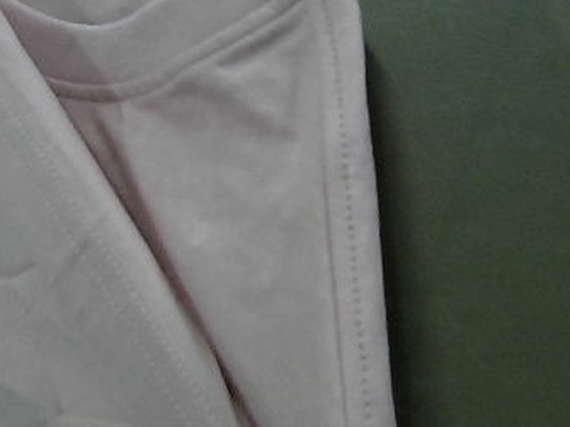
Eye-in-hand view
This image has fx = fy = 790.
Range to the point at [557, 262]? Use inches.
7.8 inches
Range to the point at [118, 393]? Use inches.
8.1 inches
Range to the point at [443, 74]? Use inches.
7.9 inches
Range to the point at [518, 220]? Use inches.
7.8 inches
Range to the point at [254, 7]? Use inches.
7.9 inches
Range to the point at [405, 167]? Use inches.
8.0 inches
